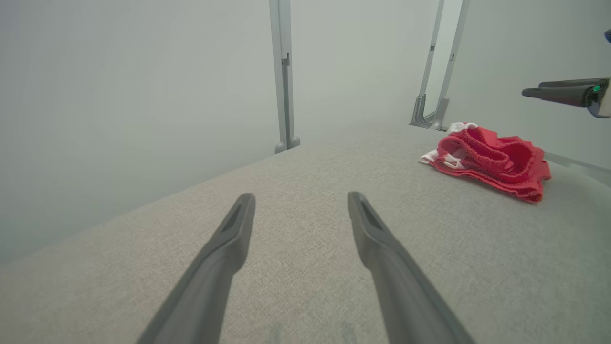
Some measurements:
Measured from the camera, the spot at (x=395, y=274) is 6.8 cm away.
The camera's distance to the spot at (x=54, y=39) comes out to 36.6 cm.
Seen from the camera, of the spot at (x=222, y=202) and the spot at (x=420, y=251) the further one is the spot at (x=222, y=202).
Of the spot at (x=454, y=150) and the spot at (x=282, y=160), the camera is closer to the spot at (x=454, y=150).
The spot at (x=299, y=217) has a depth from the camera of 25.6 cm.
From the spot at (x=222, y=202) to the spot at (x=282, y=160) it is 13.8 cm.
